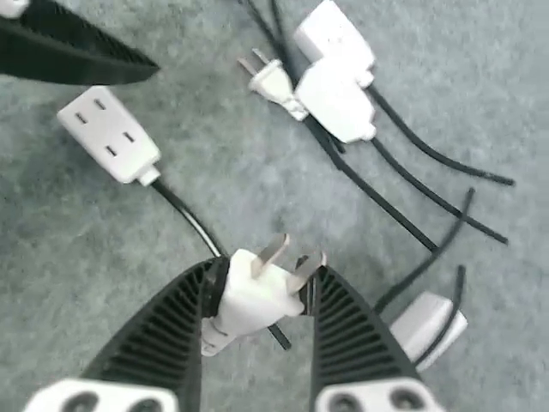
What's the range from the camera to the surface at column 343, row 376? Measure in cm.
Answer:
8.2 cm
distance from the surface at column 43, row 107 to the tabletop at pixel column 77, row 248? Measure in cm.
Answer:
8.0 cm
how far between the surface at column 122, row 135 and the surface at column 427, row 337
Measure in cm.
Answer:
21.0 cm
